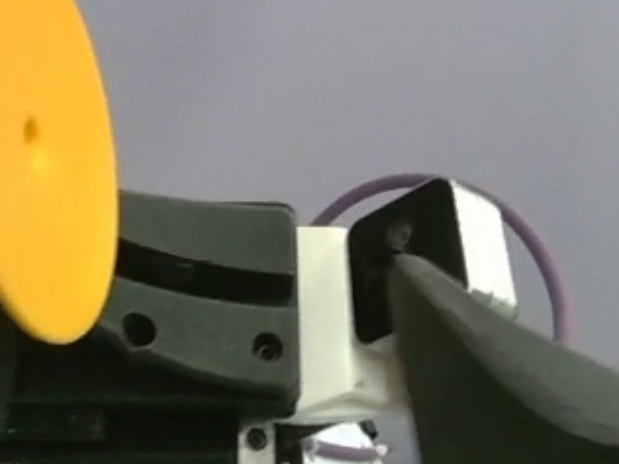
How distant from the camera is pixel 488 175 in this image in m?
0.788

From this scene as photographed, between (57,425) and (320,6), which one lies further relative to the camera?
(320,6)

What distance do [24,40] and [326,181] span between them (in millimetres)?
679

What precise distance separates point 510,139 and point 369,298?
58.9 centimetres

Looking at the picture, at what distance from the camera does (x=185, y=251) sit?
0.640 feet

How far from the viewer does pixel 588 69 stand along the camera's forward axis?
2.451ft

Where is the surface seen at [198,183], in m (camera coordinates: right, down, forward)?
(-0.120, -0.053, 0.818)

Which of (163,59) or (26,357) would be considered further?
(163,59)

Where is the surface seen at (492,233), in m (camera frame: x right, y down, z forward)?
(0.052, 0.000, 0.224)

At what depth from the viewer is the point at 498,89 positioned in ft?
2.497

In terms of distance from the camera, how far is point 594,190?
78.1 centimetres

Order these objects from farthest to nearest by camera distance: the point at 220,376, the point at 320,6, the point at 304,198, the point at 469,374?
the point at 304,198
the point at 320,6
the point at 220,376
the point at 469,374

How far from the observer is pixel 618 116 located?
2.484ft

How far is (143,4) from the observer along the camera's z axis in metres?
0.772

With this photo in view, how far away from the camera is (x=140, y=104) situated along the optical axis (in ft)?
2.626

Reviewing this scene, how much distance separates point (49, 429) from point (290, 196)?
62.9 cm

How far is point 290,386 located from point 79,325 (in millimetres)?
69

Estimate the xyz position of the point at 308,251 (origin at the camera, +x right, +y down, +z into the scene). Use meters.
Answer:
(-0.001, 0.006, 0.236)

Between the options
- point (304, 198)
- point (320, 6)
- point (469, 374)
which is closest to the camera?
point (469, 374)

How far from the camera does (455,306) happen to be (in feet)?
0.388

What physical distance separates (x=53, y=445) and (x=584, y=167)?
0.677 m

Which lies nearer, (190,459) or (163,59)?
(190,459)

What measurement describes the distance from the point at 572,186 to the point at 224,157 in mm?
353
